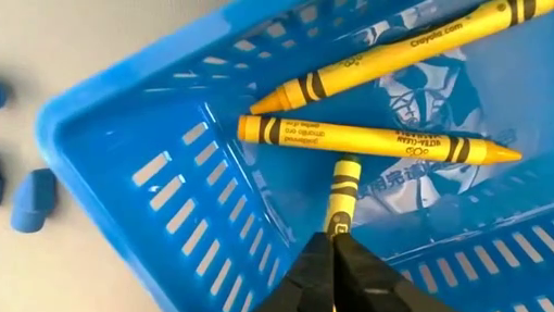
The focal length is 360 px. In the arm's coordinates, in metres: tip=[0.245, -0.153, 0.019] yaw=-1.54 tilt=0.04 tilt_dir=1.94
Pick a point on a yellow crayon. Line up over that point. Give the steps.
Yellow crayon: at (341, 196)
Going straight down, the gripper lands at: (326, 220)
Offset right in the picture ~ 0.003 m
Offset up in the picture ~ 0.015 m
Picture right, in the arm's axes = (cos(yaw), sin(yaw)) = (cos(-1.54), sin(-1.54)) = (0.031, -1.000)
Picture up, in the arm's axes = (-sin(yaw), cos(yaw)) = (1.000, 0.031)
Move = offset right * picture right + offset up * picture up = 0.003 * (0.031, -1.000) + 0.015 * (1.000, 0.031) = (0.015, -0.003) m
Target = tip + move = (0.245, -0.153) + (0.015, -0.003) = (0.260, -0.156) m
Distance to move = sqrt(0.015**2 + (-0.003)**2) = 0.015 m
Lined up before the move (within 0.02 m)? 0.015 < 0.02, so yes
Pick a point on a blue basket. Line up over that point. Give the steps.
Blue basket: at (147, 207)
Going straight down, the gripper lands at: (326, 220)
Offset right in the picture ~ -0.042 m
Offset up in the picture ~ 0.025 m
Picture right, in the arm's axes = (cos(yaw), sin(yaw)) = (cos(-1.54), sin(-1.54)) = (0.031, -1.000)
Picture up, in the arm's axes = (-sin(yaw), cos(yaw)) = (1.000, 0.031)
Move = offset right * picture right + offset up * picture up = -0.042 * (0.031, -1.000) + 0.025 * (1.000, 0.031) = (0.024, 0.043) m
Target = tip + move = (0.245, -0.153) + (0.024, 0.043) = (0.269, -0.110) m
Distance to move = sqrt(0.024**2 + 0.043**2) = 0.049 m
Lined up before the move (within 0.02 m)? 0.049 >= 0.02, so no
